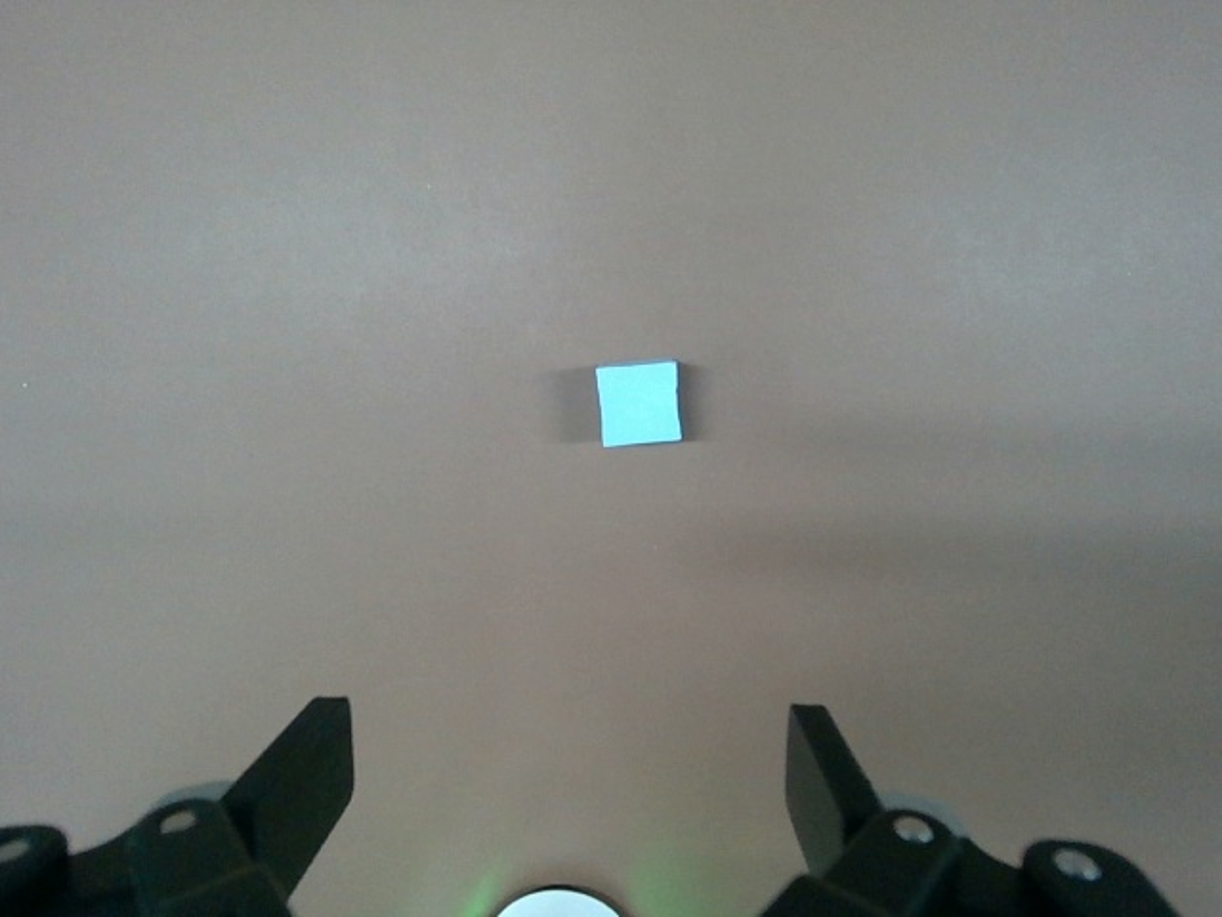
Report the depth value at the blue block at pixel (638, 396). 56.5 centimetres
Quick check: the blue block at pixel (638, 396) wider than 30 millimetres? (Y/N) Y
